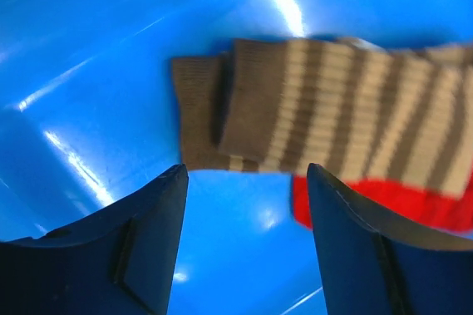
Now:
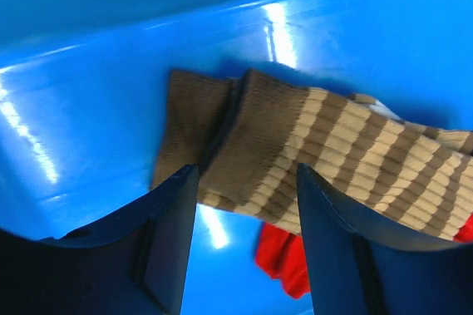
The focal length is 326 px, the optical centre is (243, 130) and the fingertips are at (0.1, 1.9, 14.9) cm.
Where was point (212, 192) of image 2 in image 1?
[234, 157]
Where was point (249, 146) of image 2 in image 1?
[252, 106]
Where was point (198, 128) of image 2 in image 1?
[206, 102]
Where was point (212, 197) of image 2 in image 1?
[235, 162]
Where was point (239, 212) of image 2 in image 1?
[264, 170]
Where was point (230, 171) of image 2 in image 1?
[243, 133]
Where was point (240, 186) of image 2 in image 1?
[256, 145]
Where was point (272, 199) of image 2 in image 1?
[287, 150]
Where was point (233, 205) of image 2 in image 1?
[256, 165]
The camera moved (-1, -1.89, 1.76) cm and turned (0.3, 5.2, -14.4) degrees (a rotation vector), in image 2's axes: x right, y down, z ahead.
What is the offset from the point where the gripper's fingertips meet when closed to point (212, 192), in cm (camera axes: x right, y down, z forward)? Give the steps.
In image 1: (234, 157)
Lens distortion: small
Without the rotation = (234, 157) rotated by (-0.3, -5.2, 14.4) degrees = (198, 152)
Parallax in y = 152 - 192 = -40 px
Pixels from centre = 152 - 130 = 22 px
Depth = (focal length * move down - pixels from centre * move ahead) / parallax = (326 * (-1.89) - 22 * 1.76) / (-40) = (-616.14 - 38.72) / (-40) = -654.86 / (-40) = 16.4 cm
Right of the camera = (x - centre x) * depth / focal length = (212 - 243) * 16.4 / 326 = -1.6 cm
Down from the camera = (y - centre y) * depth / focal length = (192 - 130) * 16.4 / 326 = 3.1 cm
From the fingertips = (right, down, depth) - fingertips = (-1.6, 3.1, 16.4) - (0.1, 1.9, 14.9) = (-1.7, 1.2, 1.5) cm
Between the fingers? no
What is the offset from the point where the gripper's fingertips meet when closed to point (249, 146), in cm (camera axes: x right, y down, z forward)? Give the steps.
In image 1: (252, 106)
Lens distortion: small
Without the rotation = (252, 106) rotated by (-0.3, -5.2, 14.4) degrees = (228, 107)
Parallax in y = 107 - 146 = -39 px
Pixels from centre = 107 - 130 = -23 px
Depth = (focal length * move down - pixels from centre * move ahead) / parallax = (326 * (-1.89) - (-23) * 1.76) / (-39) = (-616.14 - (-40.48)) / (-39) = -575.66 / (-39) = 14.8 cm
Right of the camera = (x - centre x) * depth / focal length = (249 - 243) * 14.8 / 326 = 0.3 cm
Down from the camera = (y - centre y) * depth / focal length = (146 - 130) * 14.8 / 326 = 0.7 cm
From the fingertips = (right, down, depth) - fingertips = (0.3, 0.7, 14.8) - (0.1, 1.9, 14.9) = (0.2, -1.2, -0.1) cm
Between the fingers? maybe
